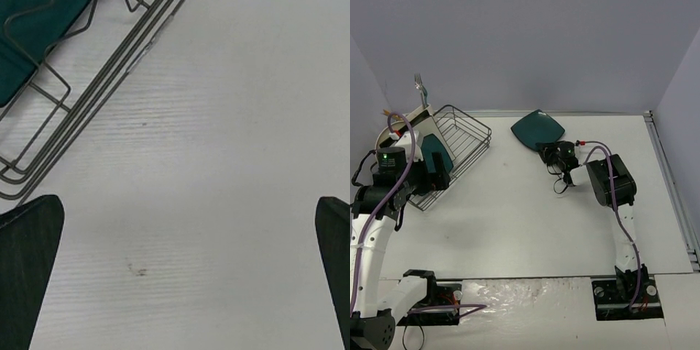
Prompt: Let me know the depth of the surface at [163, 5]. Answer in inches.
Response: Depth: 14.9 inches.

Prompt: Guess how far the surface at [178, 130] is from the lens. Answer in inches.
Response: 15.2 inches.

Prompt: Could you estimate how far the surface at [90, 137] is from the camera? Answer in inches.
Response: The camera is 14.8 inches from the surface at [90, 137].

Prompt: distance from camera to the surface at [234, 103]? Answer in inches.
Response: I'd estimate 15.4 inches.

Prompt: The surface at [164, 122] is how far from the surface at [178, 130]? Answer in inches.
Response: Somewhere around 0.6 inches.

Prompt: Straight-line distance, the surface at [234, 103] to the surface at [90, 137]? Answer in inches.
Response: I get 5.2 inches.

